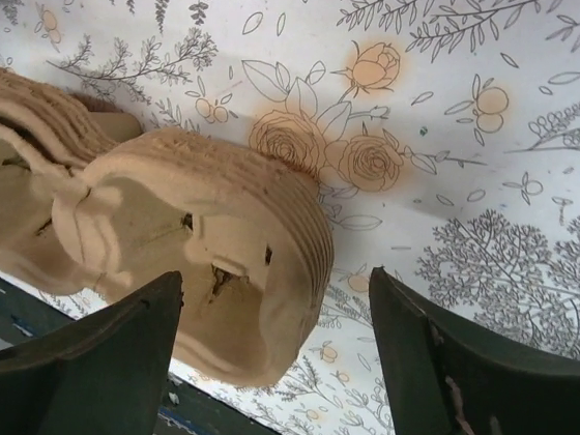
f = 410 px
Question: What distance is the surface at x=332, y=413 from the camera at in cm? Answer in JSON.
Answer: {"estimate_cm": 27.5}

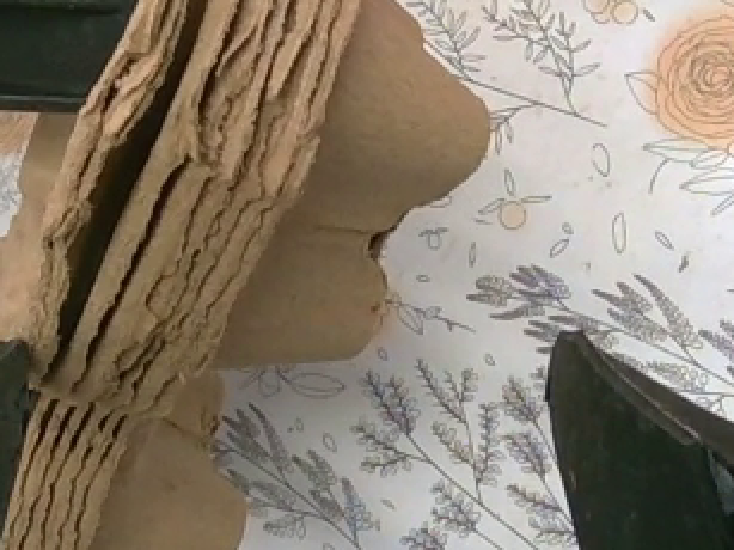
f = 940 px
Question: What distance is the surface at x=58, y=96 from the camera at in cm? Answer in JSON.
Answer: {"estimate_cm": 19.8}

